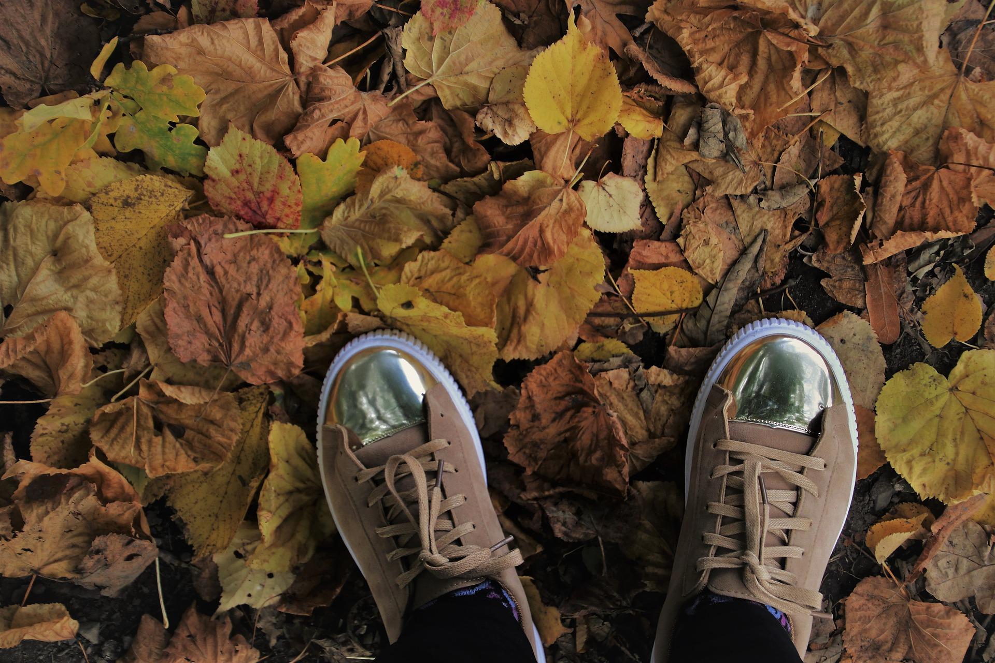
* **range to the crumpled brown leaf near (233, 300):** 41.6 centimeters
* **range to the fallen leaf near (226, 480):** 44.5 centimeters
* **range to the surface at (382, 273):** 44.0 centimeters
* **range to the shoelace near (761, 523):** 43.4 centimeters
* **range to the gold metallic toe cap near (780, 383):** 44.9 centimeters
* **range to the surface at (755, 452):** 44.5 centimeters
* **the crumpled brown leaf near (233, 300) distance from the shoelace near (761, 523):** 34.5 centimeters
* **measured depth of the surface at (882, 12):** 41.2 centimeters
